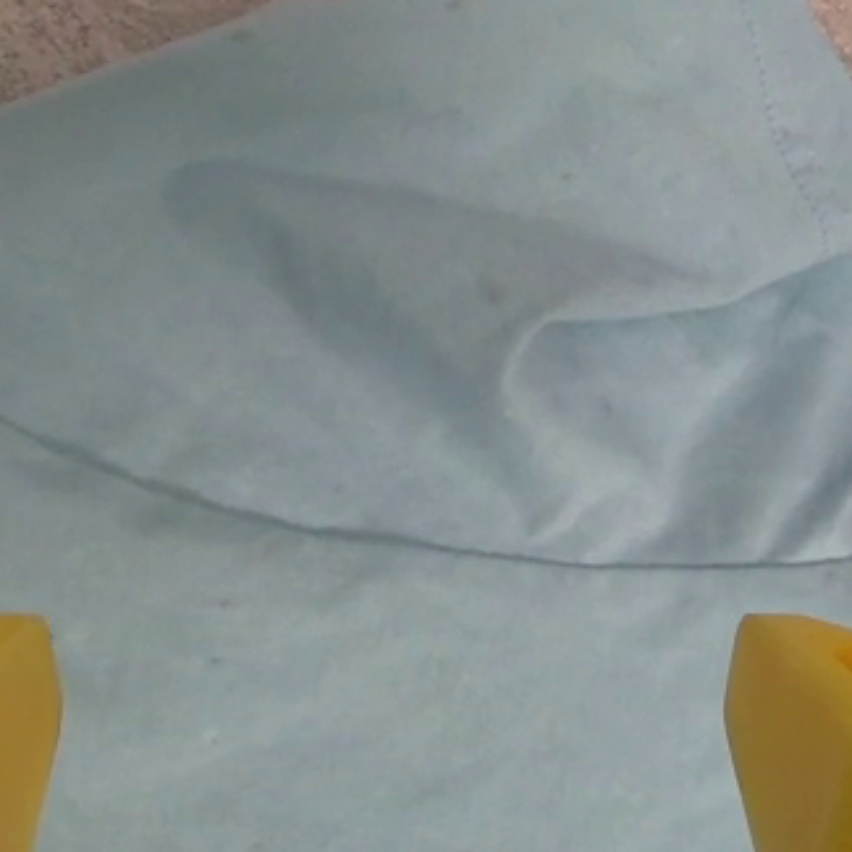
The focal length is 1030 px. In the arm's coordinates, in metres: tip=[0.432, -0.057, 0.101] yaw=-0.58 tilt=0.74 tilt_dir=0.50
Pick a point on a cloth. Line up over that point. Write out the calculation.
Cloth: pixel (420, 344)
Going straight down, the gripper lands at: (189, 590)
Gap right in the image ≈ 0.041 m
Gap up in the image ≈ 0.043 m
Image right, in the arm's axes = (cos(yaw), sin(yaw)) = (cos(-0.58), sin(-0.58)) = (0.836, -0.548)
Image up, in the arm's axes = (-sin(yaw), cos(yaw)) = (0.548, 0.836)
Move = gap right × image right + gap up × image up = 0.041 × (0.836, -0.548) + 0.043 × (0.548, 0.836) = (0.058, 0.013) m
Target = tip + move = (0.432, -0.057) + (0.058, 0.013) = (0.490, -0.044) m
Distance to move = √(0.058² + 0.013²) = 0.059 m
Lined up already (within 0.02 m)? 0.059 ≥ 0.02, so no
